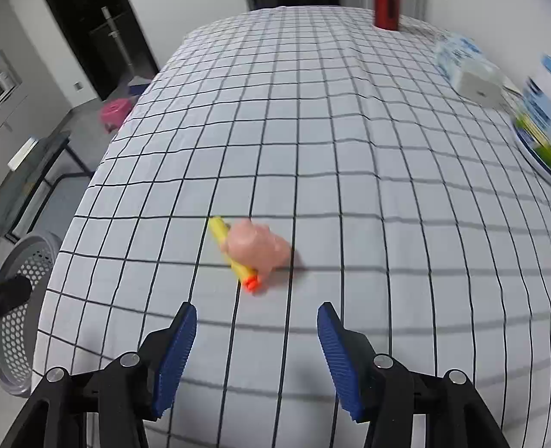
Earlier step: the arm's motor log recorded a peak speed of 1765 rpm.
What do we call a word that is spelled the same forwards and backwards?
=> A palindrome
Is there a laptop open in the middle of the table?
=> No, there isn't.
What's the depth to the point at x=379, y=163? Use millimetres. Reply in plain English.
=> I'd say 247 mm.
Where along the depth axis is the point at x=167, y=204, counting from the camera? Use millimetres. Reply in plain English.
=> 250 mm.
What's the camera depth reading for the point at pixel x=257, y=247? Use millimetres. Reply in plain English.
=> Close to 169 mm.
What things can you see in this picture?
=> There is a table with a patterned white cloth, a small pink object and a yellow stick-like object with a red end on it, black gripper fingers, and some items around the edges.
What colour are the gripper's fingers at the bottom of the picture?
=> The gripper's fingers are black.
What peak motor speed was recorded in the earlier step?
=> The recorded peak motor speed was 1765 rpm.
